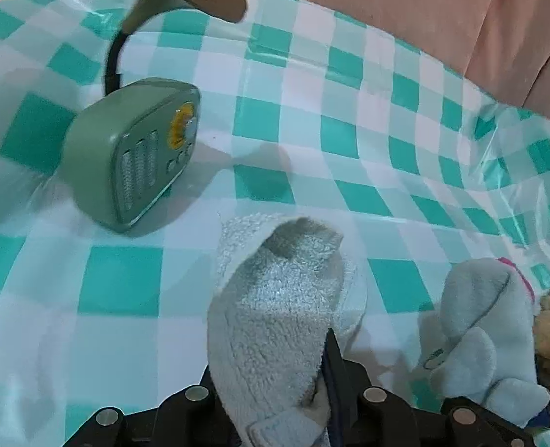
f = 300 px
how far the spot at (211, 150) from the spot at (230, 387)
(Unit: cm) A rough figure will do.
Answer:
The distance is about 27 cm.
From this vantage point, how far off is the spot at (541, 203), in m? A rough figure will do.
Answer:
0.37 m, roughly.
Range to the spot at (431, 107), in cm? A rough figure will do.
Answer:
The spot at (431, 107) sits about 44 cm away.
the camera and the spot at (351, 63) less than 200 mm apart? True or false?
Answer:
False
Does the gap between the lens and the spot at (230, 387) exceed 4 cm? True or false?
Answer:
True
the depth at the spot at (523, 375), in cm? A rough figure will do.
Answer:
The depth is 10 cm.
